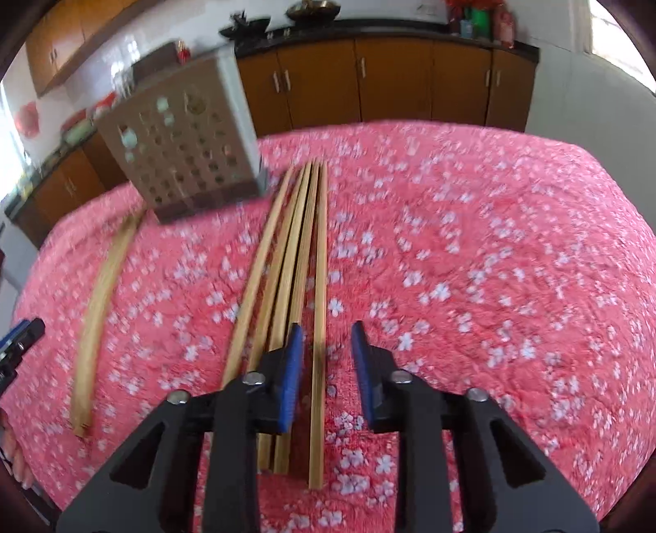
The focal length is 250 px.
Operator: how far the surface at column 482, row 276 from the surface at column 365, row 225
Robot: 9.5 cm
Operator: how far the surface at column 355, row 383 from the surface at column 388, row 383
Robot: 5.3 cm
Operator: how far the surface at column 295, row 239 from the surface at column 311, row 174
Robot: 9.0 cm
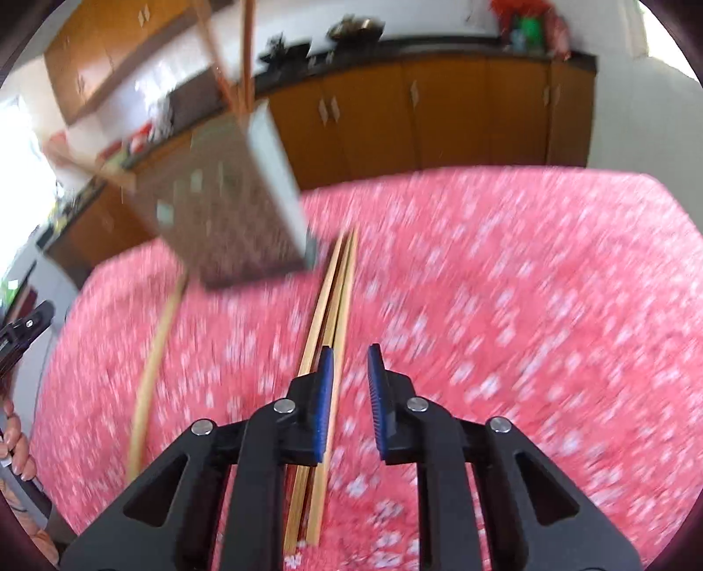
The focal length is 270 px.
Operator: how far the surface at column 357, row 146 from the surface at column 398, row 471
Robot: 139.4 cm
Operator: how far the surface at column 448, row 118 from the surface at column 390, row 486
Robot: 143.4 cm
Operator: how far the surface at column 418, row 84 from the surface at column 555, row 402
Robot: 133.9 cm
